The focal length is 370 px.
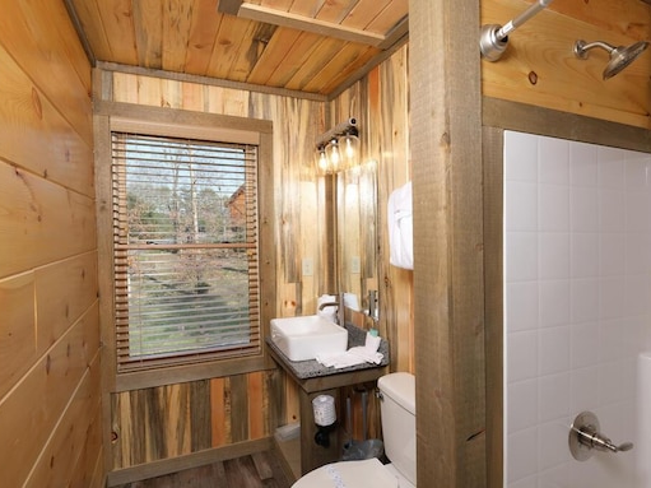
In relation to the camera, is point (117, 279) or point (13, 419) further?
point (117, 279)

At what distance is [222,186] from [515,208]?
1884 millimetres

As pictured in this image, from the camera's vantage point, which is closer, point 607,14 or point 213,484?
point 607,14

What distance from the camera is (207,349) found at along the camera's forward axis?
2.41 meters

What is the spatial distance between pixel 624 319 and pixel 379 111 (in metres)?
1.52

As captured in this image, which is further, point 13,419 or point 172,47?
point 172,47

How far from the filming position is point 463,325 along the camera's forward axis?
94cm

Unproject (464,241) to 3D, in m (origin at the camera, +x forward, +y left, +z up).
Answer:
(0.94, -0.36, 0.01)

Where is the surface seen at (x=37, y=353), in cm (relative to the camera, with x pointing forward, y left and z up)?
(113, 86, -33)

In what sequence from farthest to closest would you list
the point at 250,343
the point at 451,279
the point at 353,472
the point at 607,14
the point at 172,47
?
the point at 250,343, the point at 172,47, the point at 353,472, the point at 607,14, the point at 451,279

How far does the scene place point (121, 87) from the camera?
222cm

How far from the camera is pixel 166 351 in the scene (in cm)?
233

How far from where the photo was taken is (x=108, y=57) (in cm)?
212

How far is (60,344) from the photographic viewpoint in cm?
137

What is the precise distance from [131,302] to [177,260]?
0.36 m

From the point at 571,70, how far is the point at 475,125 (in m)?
0.48

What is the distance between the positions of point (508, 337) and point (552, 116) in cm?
67

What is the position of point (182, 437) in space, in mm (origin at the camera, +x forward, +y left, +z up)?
(2321, 888, -1209)

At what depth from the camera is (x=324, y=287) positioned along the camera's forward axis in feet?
8.76

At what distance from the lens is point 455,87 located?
0.93 m

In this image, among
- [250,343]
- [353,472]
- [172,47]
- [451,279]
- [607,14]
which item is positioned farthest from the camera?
[250,343]

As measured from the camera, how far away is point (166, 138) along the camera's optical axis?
231 centimetres

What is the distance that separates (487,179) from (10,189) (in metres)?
1.26
